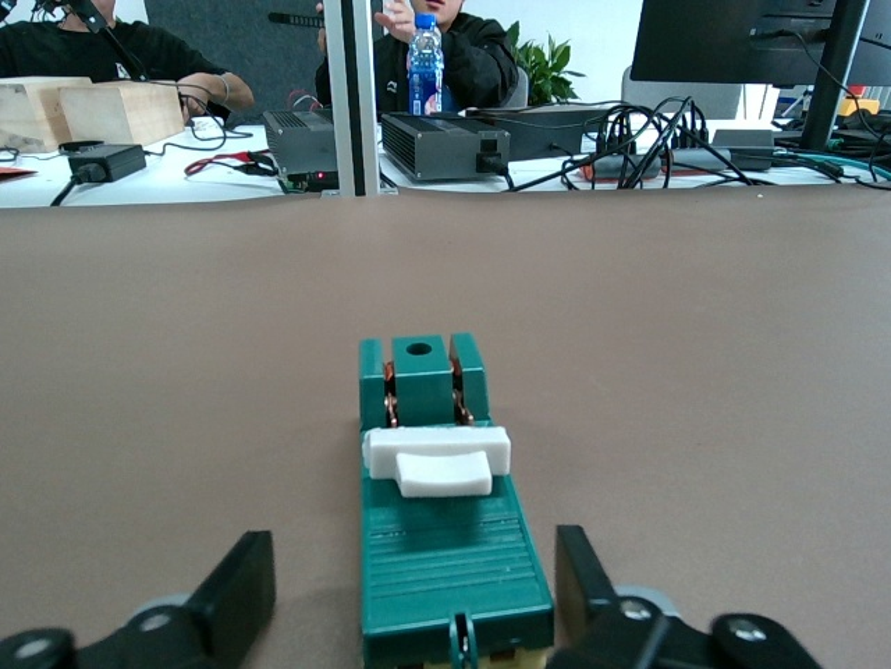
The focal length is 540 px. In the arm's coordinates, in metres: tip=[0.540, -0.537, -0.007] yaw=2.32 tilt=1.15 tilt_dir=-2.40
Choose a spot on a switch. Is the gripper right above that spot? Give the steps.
Switch: pixel (442, 535)
Spot straight below the gripper: (416, 544)
Error right in the picture: about 0.009 m
Error up in the picture: about -0.023 m
Picture right, in the arm's axes = (cos(yaw), sin(yaw)) = (cos(2.32), sin(2.32)) = (-0.681, 0.732)
Picture up, in the arm's axes = (-sin(yaw), cos(yaw)) = (-0.732, -0.681)
Move = error right * picture right + error up * picture up = 0.009 * (-0.681, 0.732) + (-0.023) * (-0.732, -0.681) = (0.011, 0.022) m
Goal = tip + move = (0.540, -0.537) + (0.011, 0.022) = (0.551, -0.515) m
Length of the move = sqrt(0.011^2 + 0.022^2) = 0.025 m
Lined up (within 0.02 m)? 0.025 >= 0.02, so no
